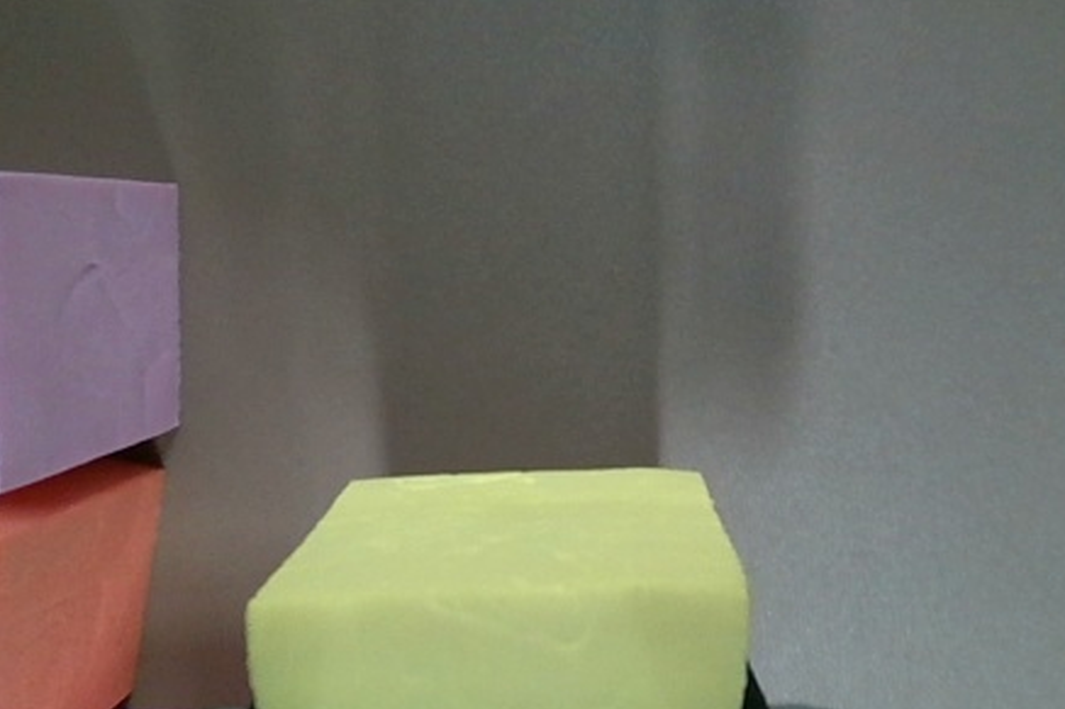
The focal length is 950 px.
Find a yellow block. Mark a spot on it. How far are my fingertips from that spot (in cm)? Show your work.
Where the fingertips would meet: pixel (523, 646), depth ≈ 16.4 cm
Yellow block: pixel (500, 659), depth ≈ 11.3 cm
Forward = object depth − fingertip depth = 11.3 − 16.4 = -5.1 cm
Right of the fingertips ≈ 0.1 cm
Down from the fingertips ≈ -1.7 cm
Straight-line distance = √(forward² + right² + down²) = √((-5.1)² + 0.1² + (-1.7)²) = 5.4 cm
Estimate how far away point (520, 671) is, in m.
0.113
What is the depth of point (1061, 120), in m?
0.210
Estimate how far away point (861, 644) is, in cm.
22.0
